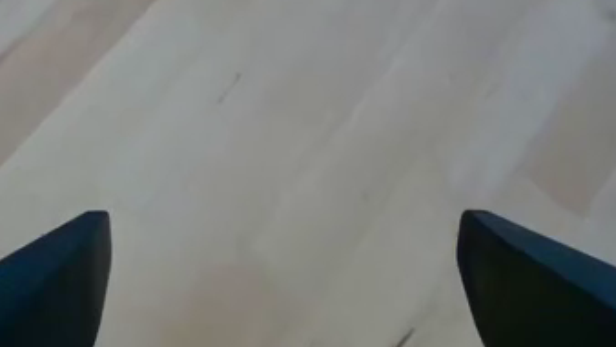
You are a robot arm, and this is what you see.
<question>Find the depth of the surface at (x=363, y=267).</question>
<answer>13.5 inches.</answer>
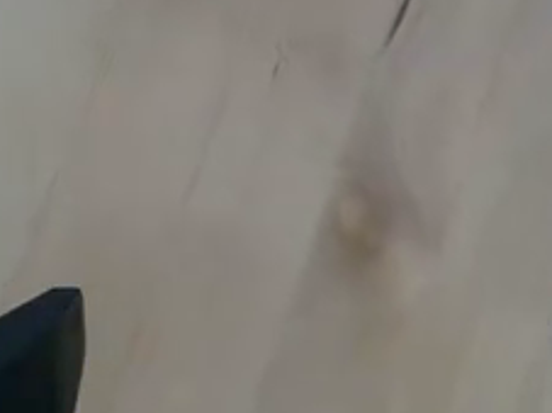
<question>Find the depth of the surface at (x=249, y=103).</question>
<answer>11.2 inches.</answer>
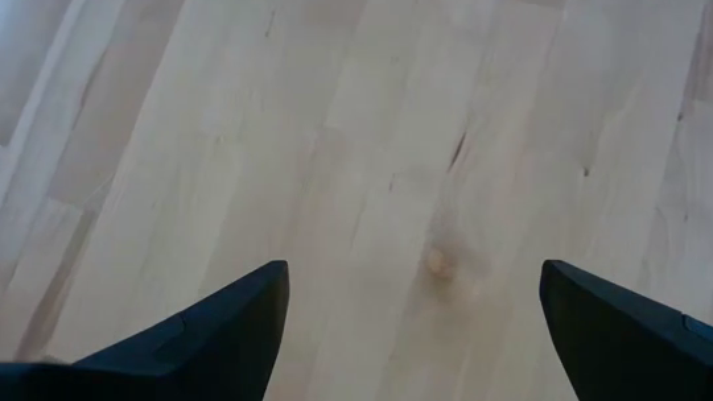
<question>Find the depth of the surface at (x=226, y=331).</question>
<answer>2.9 inches.</answer>
